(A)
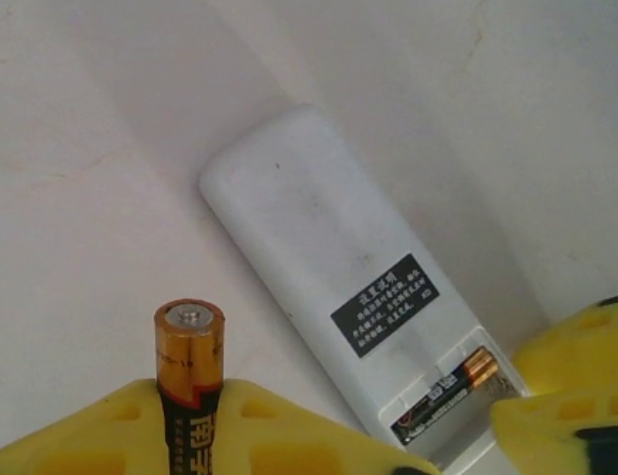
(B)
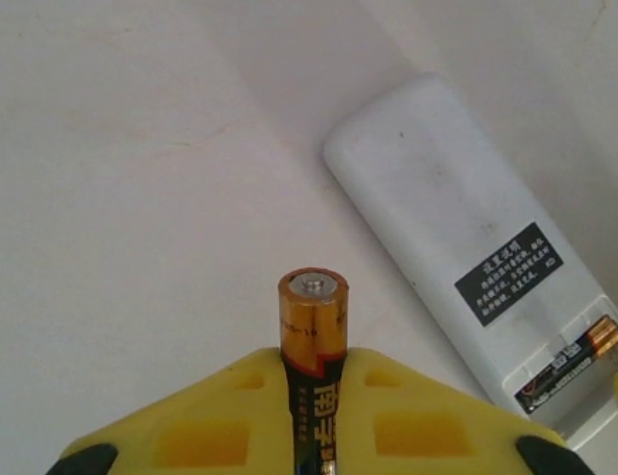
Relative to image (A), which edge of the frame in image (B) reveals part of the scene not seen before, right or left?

Left

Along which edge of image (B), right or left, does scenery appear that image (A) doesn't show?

Left

